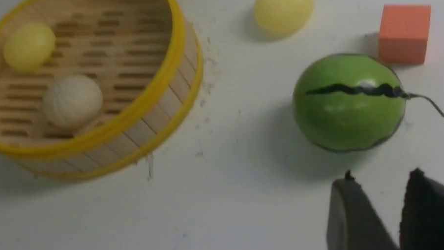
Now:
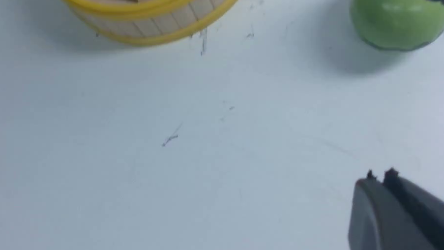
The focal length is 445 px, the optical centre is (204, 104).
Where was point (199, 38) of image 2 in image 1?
[145, 164]
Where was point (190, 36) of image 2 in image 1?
[135, 163]
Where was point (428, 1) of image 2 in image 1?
[370, 96]
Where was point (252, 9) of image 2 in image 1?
[198, 127]
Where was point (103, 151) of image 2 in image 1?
out of view
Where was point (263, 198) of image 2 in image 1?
out of view
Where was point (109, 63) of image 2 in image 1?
[51, 209]
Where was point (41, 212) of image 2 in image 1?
out of view
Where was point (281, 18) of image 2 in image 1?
[230, 132]
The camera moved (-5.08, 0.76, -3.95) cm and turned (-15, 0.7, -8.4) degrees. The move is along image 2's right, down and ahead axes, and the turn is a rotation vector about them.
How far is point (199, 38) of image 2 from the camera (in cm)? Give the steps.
Match in image 1: (145, 164)
Lens distortion: small
Corrected for the turn = (145, 164) rotated by (15, -0.7, 8.4) degrees = (140, 38)
Parallax in x = 140 − 199 = -59 px
Pixels from centre = 140 − 204 = -64 px
Depth = (focal length × move right − pixels from centre × move ahead) / parallax = (445 × (-5.08) − (-64) × (-3.95)) / (-59) = (-2260.6 − 252.8) / (-59) = -2513.4 / (-59) = 42.6 cm
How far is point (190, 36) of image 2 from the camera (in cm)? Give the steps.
Match in image 1: (135, 163)
Lens distortion: small
Corrected for the turn = (135, 163) rotated by (15, -0.7, 8.4) degrees = (130, 35)
Parallax in x = 130 − 190 = -60 px
Pixels from centre = 130 − 204 = -74 px
Depth = (focal length × move right − pixels from centre × move ahead) / parallax = (445 × (-5.08) − (-74) × (-3.95)) / (-60) = (-2260.6 − 292.3) / (-60) = -2552.9 / (-60) = 42.5 cm
